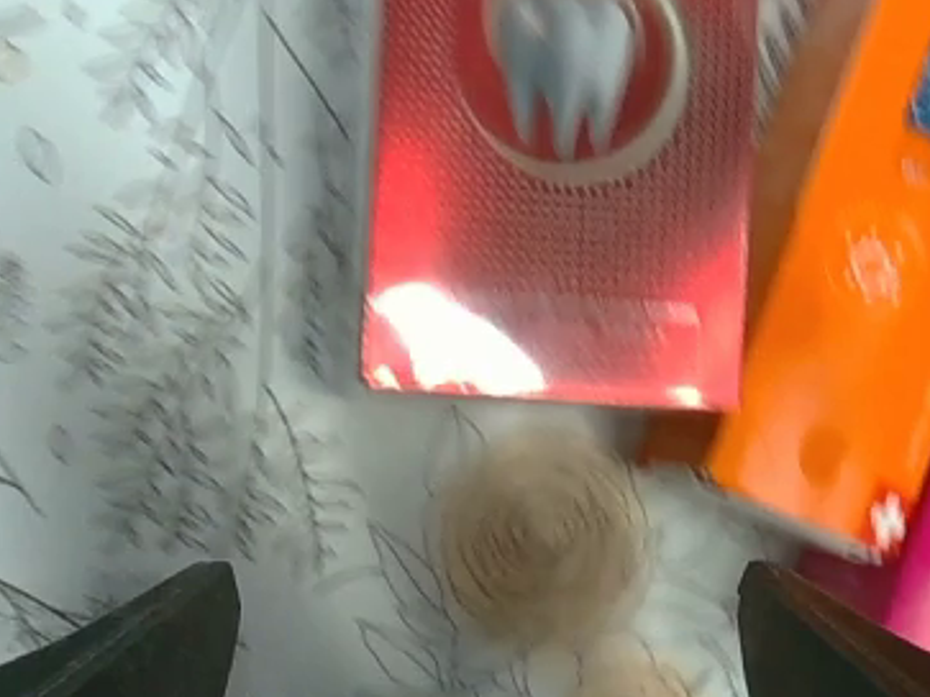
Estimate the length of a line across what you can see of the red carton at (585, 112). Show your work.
Actual size ≈ 5.2 cm
Edges: (381, 103), (752, 121)
Apparent size = sqrt((752 - 381)^2 + (121 - 103)^2) = 371 px
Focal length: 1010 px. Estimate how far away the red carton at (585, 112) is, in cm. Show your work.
Distance from the camera = focal length * actual size / apparent size = 1010 * 5.2 / 371 = 14.2 cm
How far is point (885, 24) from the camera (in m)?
0.155
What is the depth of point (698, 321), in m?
0.142
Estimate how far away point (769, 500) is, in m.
0.153
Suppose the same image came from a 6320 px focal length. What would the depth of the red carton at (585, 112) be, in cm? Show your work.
Distance from the camera = focal length * actual size / apparent size = 6320 * 5.2 / 371 = 88.6 cm
